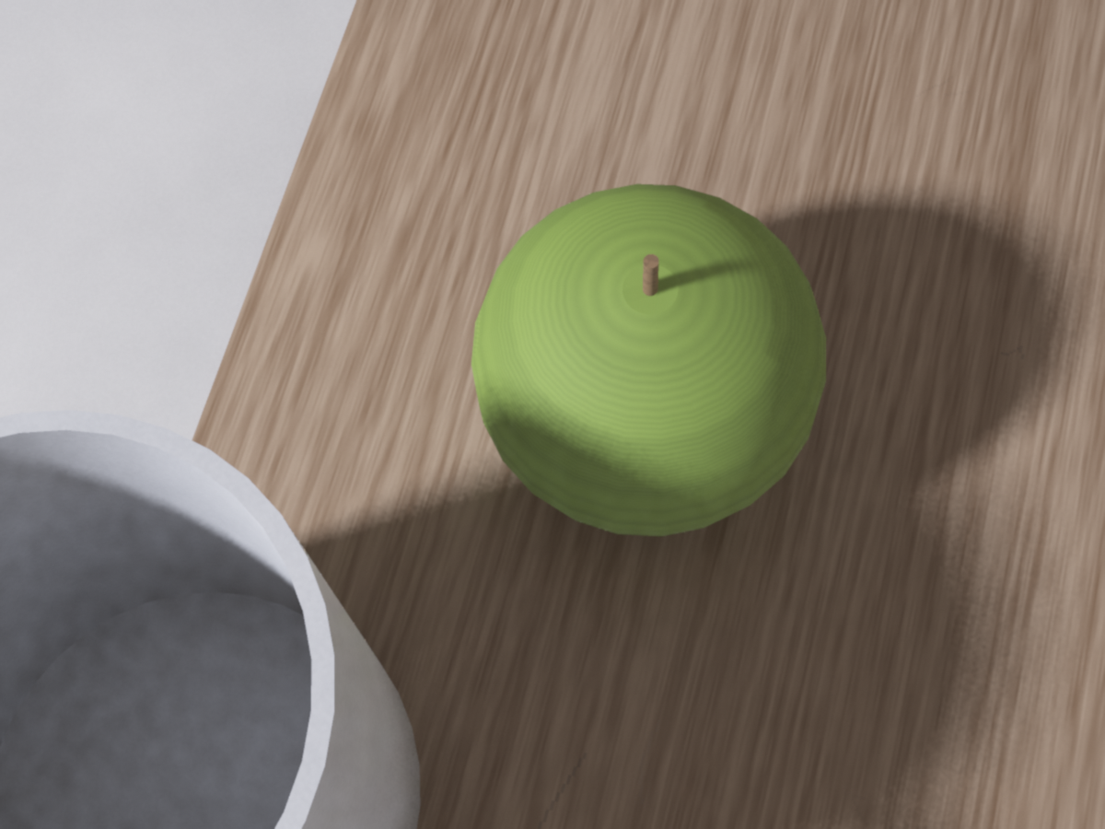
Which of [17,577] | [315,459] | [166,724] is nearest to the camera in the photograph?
[17,577]

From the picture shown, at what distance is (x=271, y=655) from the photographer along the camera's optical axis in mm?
295

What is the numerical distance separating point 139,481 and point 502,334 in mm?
66

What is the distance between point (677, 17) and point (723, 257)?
0.105 metres

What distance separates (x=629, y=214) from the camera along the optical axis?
0.268m

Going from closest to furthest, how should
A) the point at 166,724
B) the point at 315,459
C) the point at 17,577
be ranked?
the point at 17,577, the point at 166,724, the point at 315,459

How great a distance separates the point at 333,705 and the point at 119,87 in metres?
0.194

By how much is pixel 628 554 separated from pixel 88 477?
10.8cm

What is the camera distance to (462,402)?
1.039ft

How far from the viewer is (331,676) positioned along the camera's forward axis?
0.674ft

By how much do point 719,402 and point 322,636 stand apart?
8.3 cm

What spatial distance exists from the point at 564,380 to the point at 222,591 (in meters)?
0.086

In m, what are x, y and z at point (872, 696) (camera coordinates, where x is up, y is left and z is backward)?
(-0.052, -0.059, -0.292)

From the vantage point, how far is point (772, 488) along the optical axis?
0.307 m

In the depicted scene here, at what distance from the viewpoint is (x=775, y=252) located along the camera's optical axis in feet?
0.891

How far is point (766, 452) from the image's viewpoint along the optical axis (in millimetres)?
267

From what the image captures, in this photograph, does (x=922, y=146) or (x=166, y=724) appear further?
(x=922, y=146)

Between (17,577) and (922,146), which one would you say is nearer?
(17,577)

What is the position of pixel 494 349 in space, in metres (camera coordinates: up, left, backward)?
(0.011, 0.010, -0.271)

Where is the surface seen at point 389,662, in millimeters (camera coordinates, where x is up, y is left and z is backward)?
(-47, 31, -298)

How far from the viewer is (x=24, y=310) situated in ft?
1.081

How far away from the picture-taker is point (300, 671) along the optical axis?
294 mm

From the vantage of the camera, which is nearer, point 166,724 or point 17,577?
point 17,577
